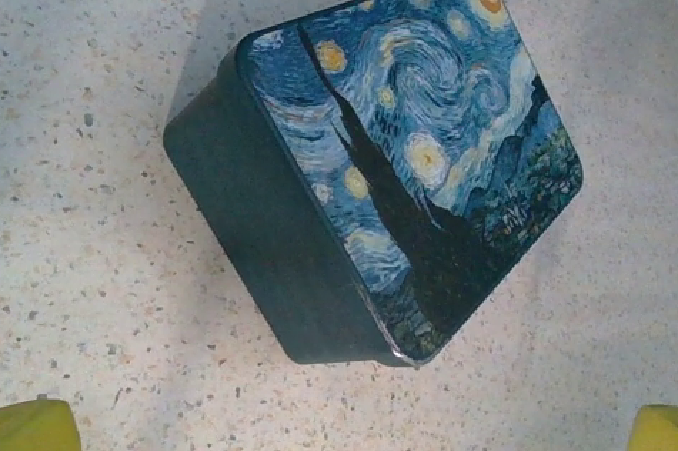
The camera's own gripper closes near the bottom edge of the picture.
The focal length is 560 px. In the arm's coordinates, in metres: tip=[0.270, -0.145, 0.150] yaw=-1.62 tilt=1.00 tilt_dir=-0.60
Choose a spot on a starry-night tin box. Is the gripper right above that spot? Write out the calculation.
Starry-night tin box: at (374, 156)
Going straight down, the gripper lands at: (106, 419)
Error right in the picture ≈ 0.060 m
Error up in the picture ≈ 0.092 m
Picture right, in the arm's axes = (cos(yaw), sin(yaw)) = (cos(-1.62), sin(-1.62)) = (-0.049, -0.999)
Picture up, in the arm's axes = (-sin(yaw), cos(yaw)) = (0.999, -0.049)
Move = error right × picture right + error up × picture up = 0.060 × (-0.049, -0.999) + 0.092 × (0.999, -0.049) = (0.089, -0.064) m
New position = tip + move = (0.270, -0.145) + (0.089, -0.064) = (0.359, -0.209) m
Distance to move = √(0.089² + (-0.064)²) = 0.110 m
Lined up (within 0.02 m)? 0.110 ≥ 0.02, so no
